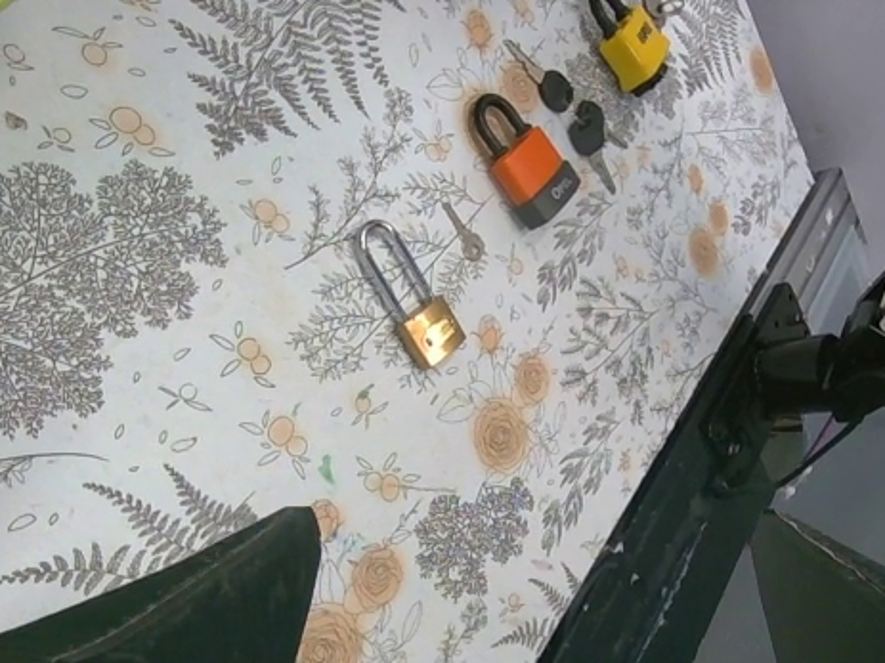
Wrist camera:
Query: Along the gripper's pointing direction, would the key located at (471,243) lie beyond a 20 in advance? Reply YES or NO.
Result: NO
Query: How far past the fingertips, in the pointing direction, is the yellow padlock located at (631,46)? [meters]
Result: 0.417 m from the fingertips.
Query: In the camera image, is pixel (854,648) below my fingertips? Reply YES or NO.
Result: YES.
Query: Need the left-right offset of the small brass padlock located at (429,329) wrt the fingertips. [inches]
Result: It comes to 2.2 in left.
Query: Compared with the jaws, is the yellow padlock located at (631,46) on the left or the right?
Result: Right for the yellow padlock located at (631,46).
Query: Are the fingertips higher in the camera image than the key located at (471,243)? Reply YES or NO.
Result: NO.
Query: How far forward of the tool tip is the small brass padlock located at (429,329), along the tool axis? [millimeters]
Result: 193 mm forward.
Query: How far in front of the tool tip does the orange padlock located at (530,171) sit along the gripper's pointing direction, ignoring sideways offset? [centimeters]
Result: 29.5 cm in the pointing direction.
